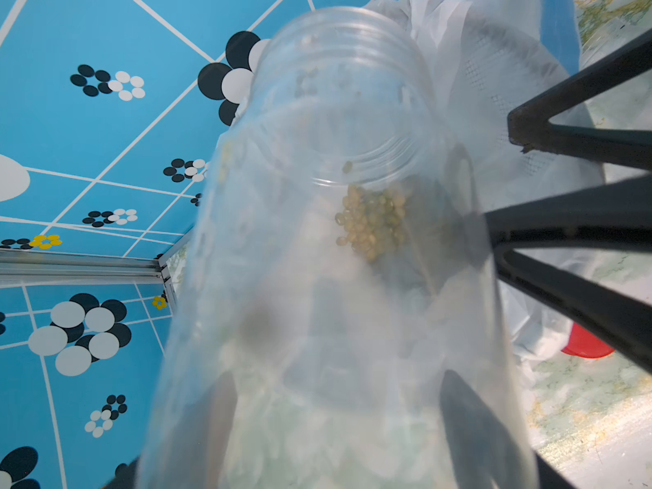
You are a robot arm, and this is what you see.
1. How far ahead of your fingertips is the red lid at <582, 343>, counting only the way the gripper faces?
~0.146 m
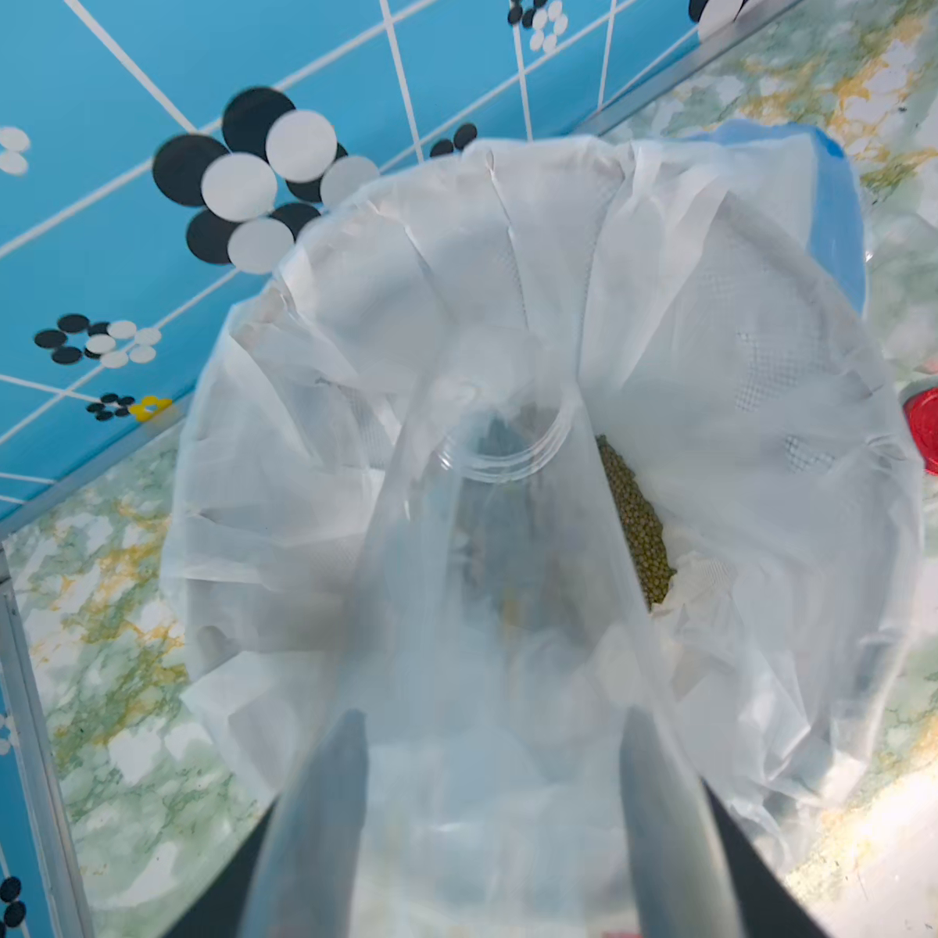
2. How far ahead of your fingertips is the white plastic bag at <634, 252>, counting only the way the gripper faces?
~0.165 m
